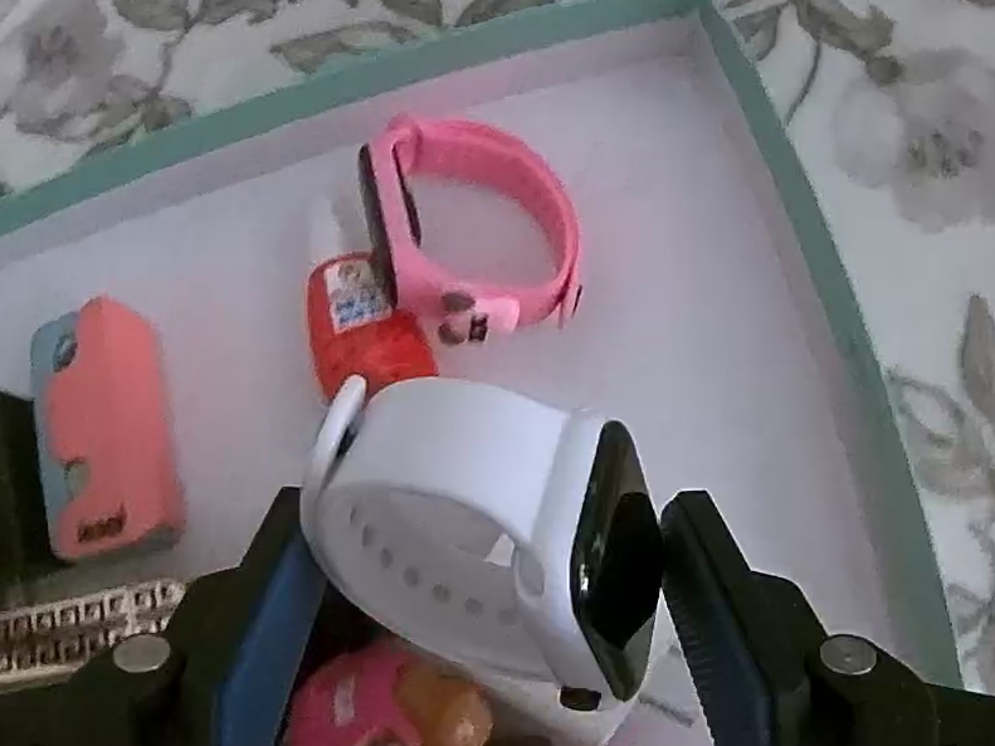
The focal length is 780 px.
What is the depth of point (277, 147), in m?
0.21
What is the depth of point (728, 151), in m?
0.20
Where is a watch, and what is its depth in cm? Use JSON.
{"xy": [467, 308], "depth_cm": 16.8}
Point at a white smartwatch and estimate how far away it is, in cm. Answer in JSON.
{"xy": [439, 473], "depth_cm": 9.1}
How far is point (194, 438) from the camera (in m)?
0.20
